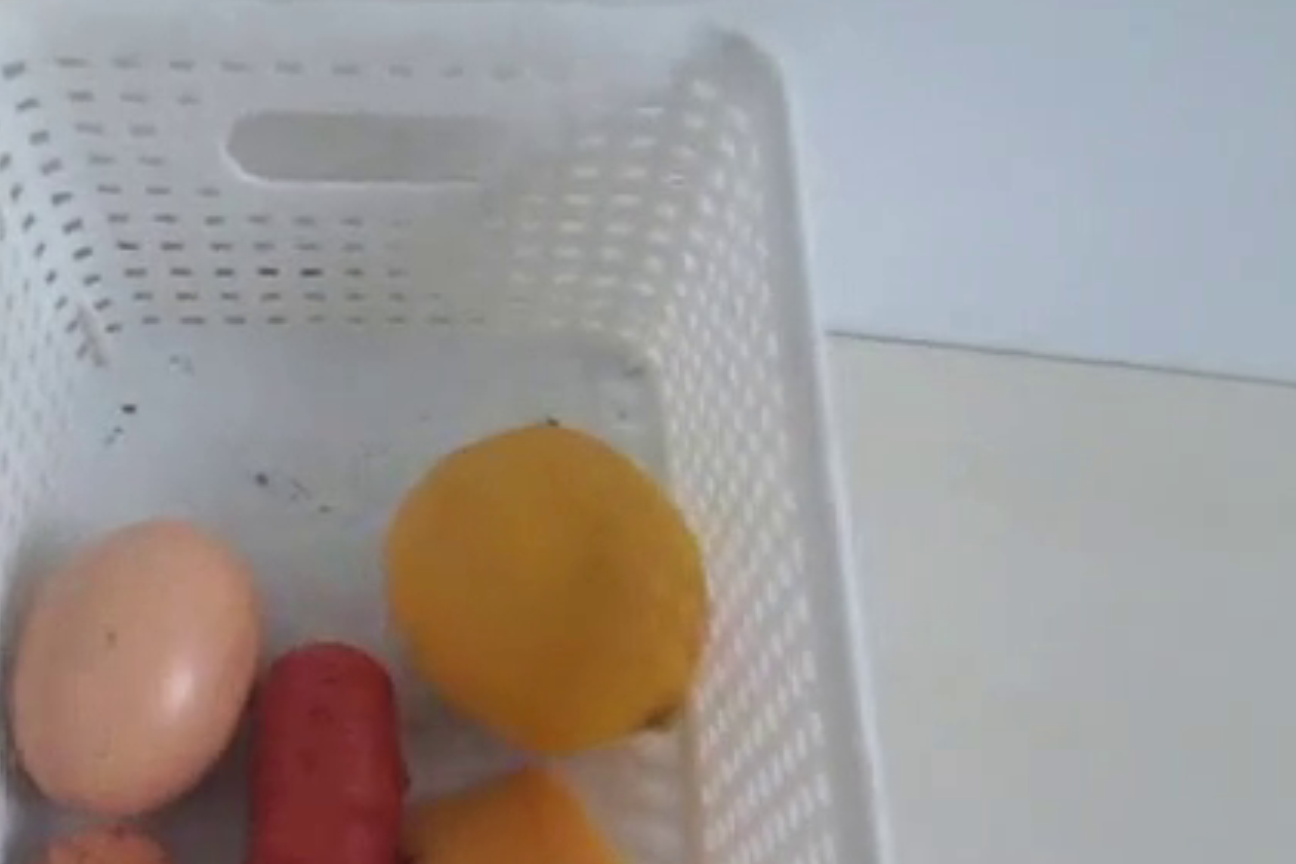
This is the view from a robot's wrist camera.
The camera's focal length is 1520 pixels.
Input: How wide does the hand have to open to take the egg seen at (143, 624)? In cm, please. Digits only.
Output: 4.1
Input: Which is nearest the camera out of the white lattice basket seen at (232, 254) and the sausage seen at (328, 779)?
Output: sausage
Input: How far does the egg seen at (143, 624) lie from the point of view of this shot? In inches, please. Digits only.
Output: 10.5
